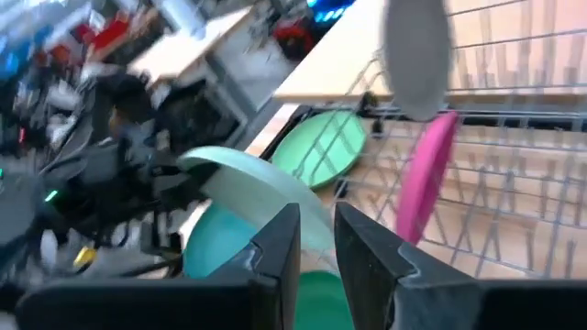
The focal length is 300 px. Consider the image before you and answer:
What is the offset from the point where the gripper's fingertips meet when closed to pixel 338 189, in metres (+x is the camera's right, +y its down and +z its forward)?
(0.091, 0.038, 0.538)

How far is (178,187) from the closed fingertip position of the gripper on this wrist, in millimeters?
281

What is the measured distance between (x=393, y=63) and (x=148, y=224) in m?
0.432

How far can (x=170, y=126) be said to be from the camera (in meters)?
2.613

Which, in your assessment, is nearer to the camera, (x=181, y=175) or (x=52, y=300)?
(x=52, y=300)

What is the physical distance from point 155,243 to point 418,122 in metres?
0.570

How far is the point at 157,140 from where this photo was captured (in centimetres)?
40.3

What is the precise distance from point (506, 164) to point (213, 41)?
173.6 cm

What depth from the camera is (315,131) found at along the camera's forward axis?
31.83 inches

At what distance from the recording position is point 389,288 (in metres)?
0.064

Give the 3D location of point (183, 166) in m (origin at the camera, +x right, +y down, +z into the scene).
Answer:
(-0.127, 0.003, 0.348)

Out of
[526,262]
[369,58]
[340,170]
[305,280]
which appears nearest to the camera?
[526,262]

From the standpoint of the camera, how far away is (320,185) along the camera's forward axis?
0.667 meters

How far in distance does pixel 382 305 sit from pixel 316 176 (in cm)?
61.6

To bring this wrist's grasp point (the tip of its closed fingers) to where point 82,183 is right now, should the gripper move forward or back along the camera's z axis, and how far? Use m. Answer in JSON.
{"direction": "forward", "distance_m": 0.212}

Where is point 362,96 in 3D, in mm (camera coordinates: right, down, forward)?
(195, -184, 822)

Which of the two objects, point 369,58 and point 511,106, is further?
point 369,58

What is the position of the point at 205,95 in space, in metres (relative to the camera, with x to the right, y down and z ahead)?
(-0.727, -0.571, 2.511)

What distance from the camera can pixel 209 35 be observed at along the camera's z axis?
1953 mm

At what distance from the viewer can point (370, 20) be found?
1122mm

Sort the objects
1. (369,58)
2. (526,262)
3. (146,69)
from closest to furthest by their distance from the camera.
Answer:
(526,262) → (369,58) → (146,69)

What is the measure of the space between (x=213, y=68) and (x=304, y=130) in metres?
1.604

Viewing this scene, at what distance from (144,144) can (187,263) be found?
317 mm

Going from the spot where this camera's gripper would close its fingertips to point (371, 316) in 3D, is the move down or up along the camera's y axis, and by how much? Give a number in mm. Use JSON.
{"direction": "down", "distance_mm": 21}

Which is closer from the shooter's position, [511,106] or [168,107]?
[511,106]

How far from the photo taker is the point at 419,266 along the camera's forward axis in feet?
0.202

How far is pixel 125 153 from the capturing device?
35.2 cm
